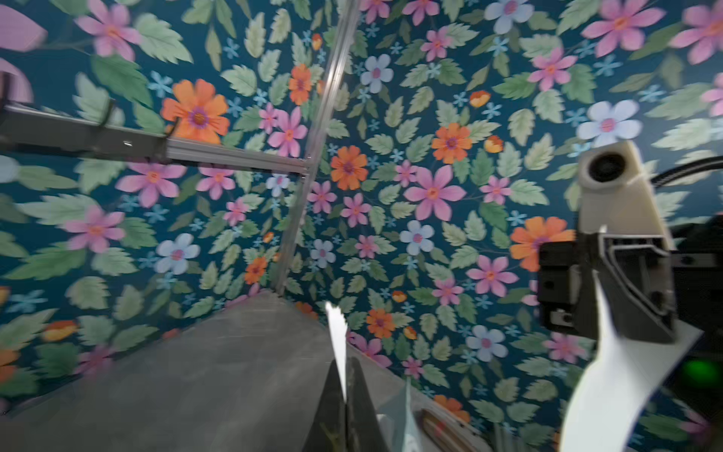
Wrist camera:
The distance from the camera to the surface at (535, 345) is 60.7 cm.
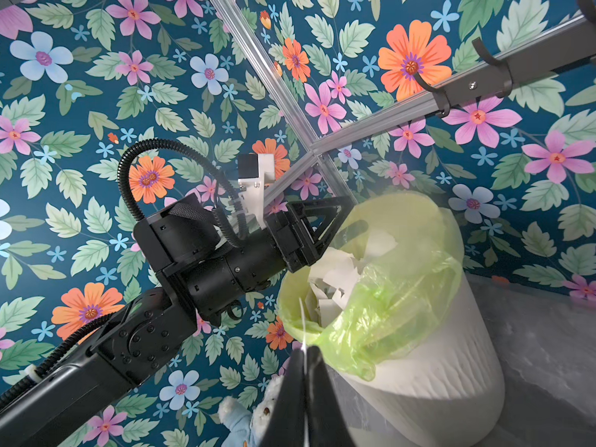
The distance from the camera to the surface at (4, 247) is 46.2 cm.
